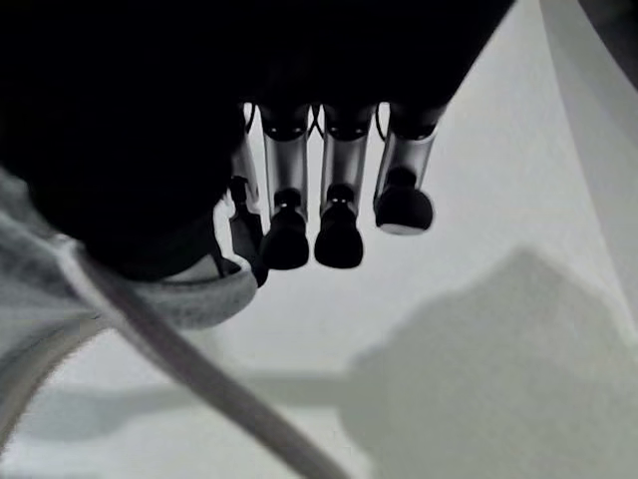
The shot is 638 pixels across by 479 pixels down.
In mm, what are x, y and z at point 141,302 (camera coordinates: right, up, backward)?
(-38, -11, -75)

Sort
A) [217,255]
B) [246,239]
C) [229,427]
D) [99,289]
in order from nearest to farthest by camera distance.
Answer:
1. [99,289]
2. [217,255]
3. [246,239]
4. [229,427]

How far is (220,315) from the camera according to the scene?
10.3 cm

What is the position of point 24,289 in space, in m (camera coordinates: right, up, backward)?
(-0.068, -0.009, -0.077)

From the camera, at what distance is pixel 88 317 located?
88 mm

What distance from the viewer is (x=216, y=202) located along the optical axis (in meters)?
0.07

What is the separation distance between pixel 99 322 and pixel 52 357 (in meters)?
0.02

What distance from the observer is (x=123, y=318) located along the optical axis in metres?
0.07

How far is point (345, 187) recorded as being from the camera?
0.12m

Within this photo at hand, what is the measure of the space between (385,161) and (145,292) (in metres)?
0.09

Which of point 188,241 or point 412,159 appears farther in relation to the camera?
point 412,159

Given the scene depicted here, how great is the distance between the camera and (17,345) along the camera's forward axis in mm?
86

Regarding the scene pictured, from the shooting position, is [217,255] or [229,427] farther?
[229,427]

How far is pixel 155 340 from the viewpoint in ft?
0.25

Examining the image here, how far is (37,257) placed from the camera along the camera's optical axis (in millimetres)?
76

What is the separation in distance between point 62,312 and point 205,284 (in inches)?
1.42

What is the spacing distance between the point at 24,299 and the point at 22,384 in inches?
1.89
